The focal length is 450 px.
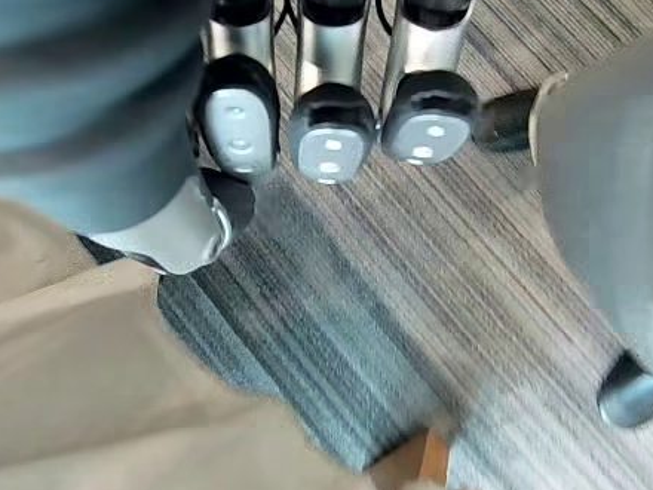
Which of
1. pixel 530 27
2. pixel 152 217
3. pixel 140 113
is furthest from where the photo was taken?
pixel 530 27

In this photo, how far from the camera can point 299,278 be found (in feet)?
2.17

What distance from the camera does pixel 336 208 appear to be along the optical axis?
644 mm

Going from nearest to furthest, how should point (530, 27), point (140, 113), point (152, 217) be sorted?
point (140, 113) → point (152, 217) → point (530, 27)

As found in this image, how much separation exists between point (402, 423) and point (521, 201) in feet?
1.13

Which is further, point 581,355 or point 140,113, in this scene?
point 581,355

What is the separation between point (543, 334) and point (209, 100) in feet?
1.99

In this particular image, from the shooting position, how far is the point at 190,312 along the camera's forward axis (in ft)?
2.29

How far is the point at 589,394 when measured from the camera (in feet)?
1.99

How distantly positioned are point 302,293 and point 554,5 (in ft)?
1.63

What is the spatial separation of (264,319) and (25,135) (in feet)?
2.05

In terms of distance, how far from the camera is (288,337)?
67.1cm

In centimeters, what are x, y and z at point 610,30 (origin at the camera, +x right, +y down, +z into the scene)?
(34.9, -26.5, 57.1)

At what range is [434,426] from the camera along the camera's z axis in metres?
0.64

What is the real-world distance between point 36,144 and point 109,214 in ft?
0.07

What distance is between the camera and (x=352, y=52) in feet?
0.34

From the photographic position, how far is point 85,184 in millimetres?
79

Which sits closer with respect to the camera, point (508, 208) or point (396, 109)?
point (396, 109)

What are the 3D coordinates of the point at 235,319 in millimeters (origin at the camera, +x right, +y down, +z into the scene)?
(-141, 115, 684)

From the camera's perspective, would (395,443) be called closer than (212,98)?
No

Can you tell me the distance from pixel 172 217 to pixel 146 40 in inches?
2.08

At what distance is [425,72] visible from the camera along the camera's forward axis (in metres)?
0.10

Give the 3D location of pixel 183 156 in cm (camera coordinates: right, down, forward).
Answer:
(-3.1, -1.9, 9.3)
